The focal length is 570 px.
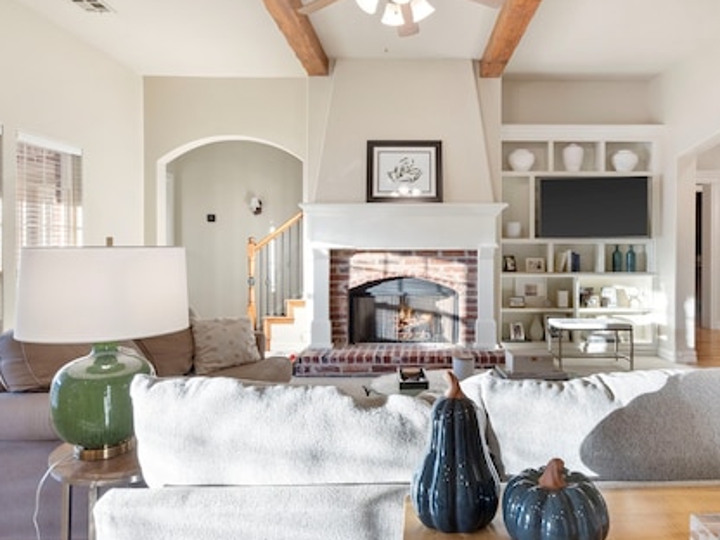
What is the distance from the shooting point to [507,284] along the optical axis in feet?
20.2

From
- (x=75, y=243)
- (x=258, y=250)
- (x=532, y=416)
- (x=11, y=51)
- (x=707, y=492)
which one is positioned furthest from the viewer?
(x=258, y=250)

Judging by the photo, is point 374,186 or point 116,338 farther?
point 374,186

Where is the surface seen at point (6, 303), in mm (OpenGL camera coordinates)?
(-2637, -257, -4547)

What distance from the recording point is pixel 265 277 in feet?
23.9

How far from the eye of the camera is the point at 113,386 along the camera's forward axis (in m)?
1.68

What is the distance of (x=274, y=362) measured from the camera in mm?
3444

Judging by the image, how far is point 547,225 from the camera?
5.85m

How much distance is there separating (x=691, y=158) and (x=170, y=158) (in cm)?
547

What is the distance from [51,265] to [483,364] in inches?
159

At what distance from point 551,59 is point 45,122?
4.49 meters

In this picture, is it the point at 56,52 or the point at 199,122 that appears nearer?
the point at 56,52

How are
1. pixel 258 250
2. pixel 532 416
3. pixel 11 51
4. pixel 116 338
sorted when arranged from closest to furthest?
pixel 532 416 < pixel 116 338 < pixel 11 51 < pixel 258 250

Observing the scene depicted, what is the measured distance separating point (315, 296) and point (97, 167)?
94.3 inches

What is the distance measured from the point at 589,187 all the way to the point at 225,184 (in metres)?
4.56

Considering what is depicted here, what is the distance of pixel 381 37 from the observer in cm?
493

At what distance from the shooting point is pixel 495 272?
5.68 meters

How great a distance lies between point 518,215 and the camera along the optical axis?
620 centimetres

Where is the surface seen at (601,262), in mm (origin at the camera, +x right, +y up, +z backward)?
(2616, 84, -6020)

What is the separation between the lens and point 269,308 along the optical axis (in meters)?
7.26

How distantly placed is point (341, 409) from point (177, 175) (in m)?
7.05

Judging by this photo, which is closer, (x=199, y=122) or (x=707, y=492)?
(x=707, y=492)

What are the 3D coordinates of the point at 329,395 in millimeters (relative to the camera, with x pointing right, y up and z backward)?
(-66, -285, -1309)
